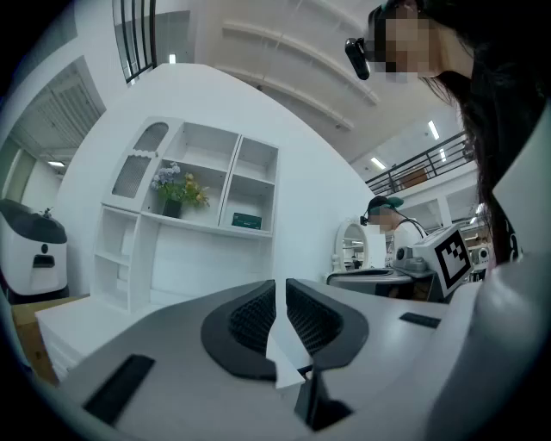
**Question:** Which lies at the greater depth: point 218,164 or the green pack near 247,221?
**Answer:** Point 218,164

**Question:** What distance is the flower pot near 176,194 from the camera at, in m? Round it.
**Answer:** 0.62 meters

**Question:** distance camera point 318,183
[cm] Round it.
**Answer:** 130 centimeters

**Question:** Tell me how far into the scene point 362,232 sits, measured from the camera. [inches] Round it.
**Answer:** 52 inches

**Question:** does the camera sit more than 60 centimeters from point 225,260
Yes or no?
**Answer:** Yes

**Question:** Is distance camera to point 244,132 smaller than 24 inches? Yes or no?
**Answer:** No

